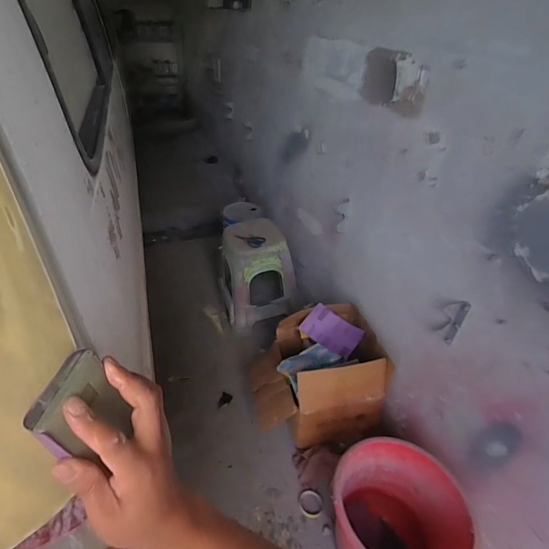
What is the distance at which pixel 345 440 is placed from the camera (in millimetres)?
1609

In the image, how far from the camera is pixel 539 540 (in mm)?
1039

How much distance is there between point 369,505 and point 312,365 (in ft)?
1.563

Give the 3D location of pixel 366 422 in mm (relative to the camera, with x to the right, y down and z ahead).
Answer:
(332, 561, 1531)

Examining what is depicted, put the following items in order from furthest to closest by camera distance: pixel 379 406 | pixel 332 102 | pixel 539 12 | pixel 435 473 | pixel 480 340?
pixel 332 102
pixel 379 406
pixel 435 473
pixel 480 340
pixel 539 12

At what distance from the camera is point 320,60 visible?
1712mm

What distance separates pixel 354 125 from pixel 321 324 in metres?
0.821

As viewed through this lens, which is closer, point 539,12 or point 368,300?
point 539,12

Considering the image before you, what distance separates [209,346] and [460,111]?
138.9cm

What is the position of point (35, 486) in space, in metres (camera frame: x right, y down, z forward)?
(-0.186, 0.162, 0.273)

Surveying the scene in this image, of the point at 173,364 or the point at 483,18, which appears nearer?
the point at 483,18

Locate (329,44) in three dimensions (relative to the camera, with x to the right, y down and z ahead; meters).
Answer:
(0.227, -1.022, 1.635)

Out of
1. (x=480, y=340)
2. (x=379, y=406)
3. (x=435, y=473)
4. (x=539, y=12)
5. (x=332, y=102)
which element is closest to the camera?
(x=539, y=12)

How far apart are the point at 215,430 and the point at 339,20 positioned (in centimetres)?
176.9

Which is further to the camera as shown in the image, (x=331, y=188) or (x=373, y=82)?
(x=331, y=188)

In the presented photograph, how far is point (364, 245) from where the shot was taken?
4.983 feet

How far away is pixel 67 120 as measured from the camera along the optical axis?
38.7 cm

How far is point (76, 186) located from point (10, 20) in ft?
0.526

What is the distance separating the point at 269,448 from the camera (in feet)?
4.898

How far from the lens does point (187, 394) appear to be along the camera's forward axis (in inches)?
64.39

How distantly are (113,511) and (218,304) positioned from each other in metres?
2.145

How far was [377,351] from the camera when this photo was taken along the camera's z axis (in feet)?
4.989

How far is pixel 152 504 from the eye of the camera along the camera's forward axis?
283mm
